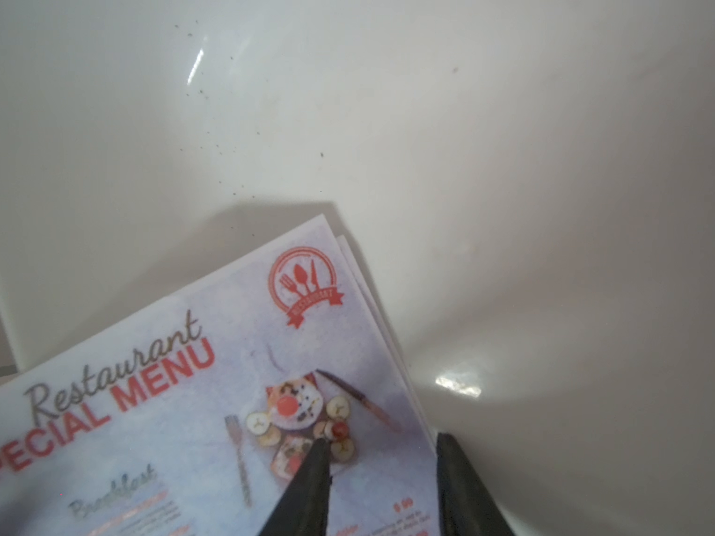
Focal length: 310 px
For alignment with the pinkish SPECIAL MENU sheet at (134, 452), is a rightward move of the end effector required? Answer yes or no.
no
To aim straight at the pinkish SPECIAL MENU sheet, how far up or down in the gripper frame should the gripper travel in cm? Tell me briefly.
Should be 0.3 cm up.
